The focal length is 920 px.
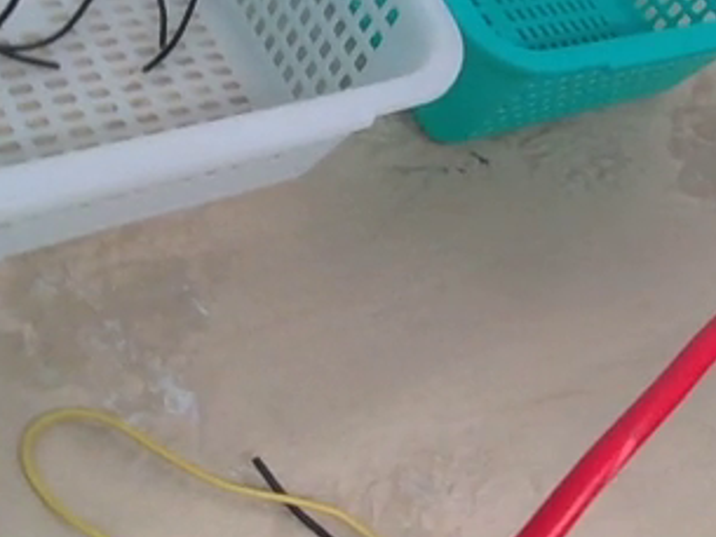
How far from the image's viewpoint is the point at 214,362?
39.0 centimetres

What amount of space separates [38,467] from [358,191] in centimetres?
20.0

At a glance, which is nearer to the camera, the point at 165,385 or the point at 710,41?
the point at 165,385

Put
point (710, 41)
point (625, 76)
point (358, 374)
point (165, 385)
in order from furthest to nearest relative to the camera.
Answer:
point (625, 76)
point (710, 41)
point (358, 374)
point (165, 385)

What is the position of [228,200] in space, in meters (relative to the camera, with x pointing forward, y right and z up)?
(0.434, -0.060, 0.031)

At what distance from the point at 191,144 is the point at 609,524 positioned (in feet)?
0.819

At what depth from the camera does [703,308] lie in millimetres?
494

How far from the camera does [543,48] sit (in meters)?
0.561

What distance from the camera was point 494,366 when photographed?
1.413ft

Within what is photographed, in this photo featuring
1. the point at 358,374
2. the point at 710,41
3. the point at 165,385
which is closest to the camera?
the point at 165,385

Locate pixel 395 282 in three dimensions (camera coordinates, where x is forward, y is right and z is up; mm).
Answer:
(439, 19, -7)

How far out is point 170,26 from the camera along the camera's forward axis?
470mm

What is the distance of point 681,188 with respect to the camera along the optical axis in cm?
53.9

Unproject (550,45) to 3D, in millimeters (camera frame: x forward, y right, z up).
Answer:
(565, 120, 138)

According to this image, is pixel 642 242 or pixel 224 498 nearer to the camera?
pixel 224 498

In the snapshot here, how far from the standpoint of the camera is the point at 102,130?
1.393 feet

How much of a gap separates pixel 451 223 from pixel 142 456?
0.196 m

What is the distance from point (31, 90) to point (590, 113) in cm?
31.2

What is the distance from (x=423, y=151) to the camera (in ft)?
1.604

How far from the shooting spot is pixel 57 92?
428 millimetres

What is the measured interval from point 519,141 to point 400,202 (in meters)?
0.094

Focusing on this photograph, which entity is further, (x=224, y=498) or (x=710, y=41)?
(x=710, y=41)

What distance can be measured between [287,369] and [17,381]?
0.108 metres
